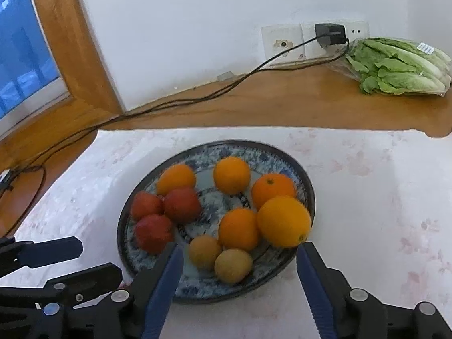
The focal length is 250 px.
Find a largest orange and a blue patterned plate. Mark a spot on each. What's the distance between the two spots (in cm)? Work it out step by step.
Largest orange: at (283, 221), depth ≈ 15.3 cm
Blue patterned plate: at (283, 159), depth ≈ 23.2 cm
Difference across the image ≈ 4.9 cm
Depth difference = 23.2 - 15.3 = 7.9 cm
Distance = √(difference across the image² + depth difference²) = √(4.9² + 7.9²) = 9.3 cm
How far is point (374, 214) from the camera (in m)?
0.184
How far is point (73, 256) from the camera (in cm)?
16.6
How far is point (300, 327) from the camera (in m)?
0.138
